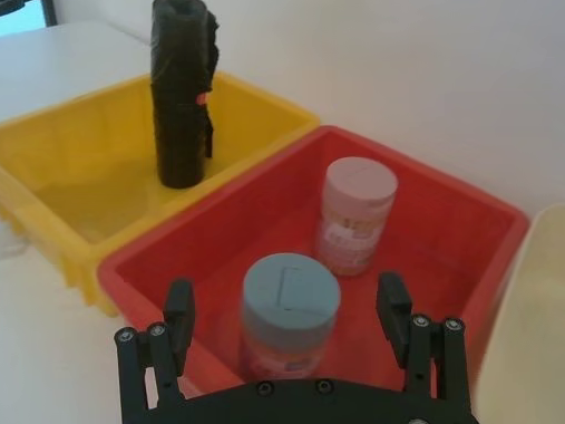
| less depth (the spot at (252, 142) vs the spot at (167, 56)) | spot at (167, 56) |
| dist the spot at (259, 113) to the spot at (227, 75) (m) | 0.06 |
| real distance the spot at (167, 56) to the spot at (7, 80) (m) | 0.34 |
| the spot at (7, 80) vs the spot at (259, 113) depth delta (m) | 0.10 |
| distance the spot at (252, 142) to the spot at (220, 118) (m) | 0.05 |
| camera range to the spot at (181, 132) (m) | 0.37 |
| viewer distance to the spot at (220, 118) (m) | 0.46 |
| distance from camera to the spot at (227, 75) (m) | 0.44 |
